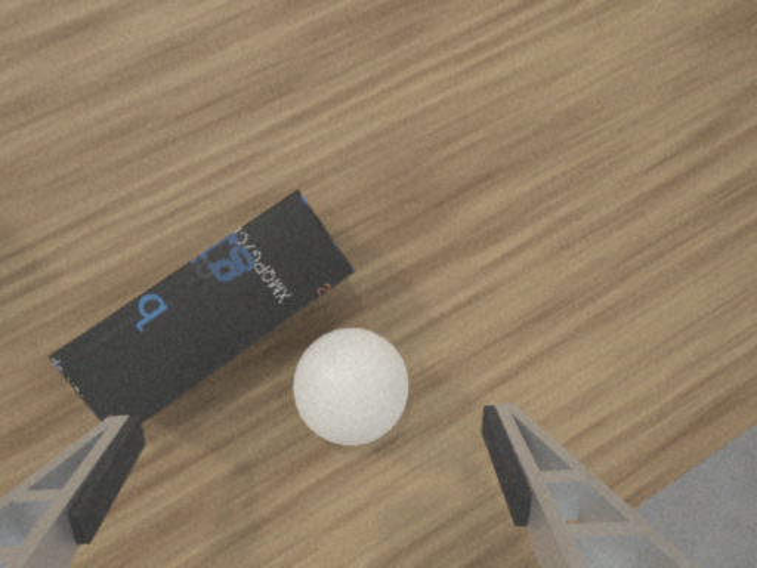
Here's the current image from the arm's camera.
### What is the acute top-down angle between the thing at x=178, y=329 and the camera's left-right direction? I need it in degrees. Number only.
35

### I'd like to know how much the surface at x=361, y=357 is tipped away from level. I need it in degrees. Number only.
39

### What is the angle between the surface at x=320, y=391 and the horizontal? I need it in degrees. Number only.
39

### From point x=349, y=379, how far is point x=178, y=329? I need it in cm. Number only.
5.5

